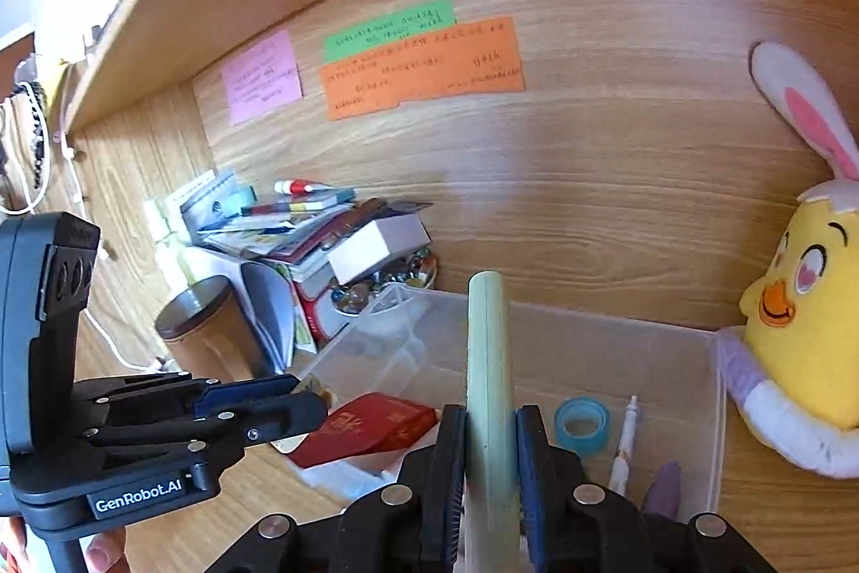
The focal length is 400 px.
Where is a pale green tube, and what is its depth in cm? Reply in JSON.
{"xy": [491, 467], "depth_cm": 10.6}
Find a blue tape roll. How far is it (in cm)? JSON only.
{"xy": [577, 409], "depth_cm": 26.3}
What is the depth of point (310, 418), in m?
0.160
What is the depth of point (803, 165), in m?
0.210
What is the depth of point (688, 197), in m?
0.272
